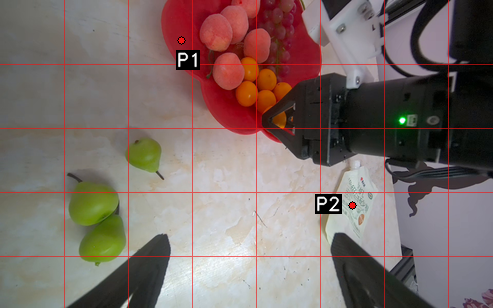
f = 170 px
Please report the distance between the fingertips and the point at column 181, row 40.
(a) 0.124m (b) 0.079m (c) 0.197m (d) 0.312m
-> c
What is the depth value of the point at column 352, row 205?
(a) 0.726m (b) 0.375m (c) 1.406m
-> b
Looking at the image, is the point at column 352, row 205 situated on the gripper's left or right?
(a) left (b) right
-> b
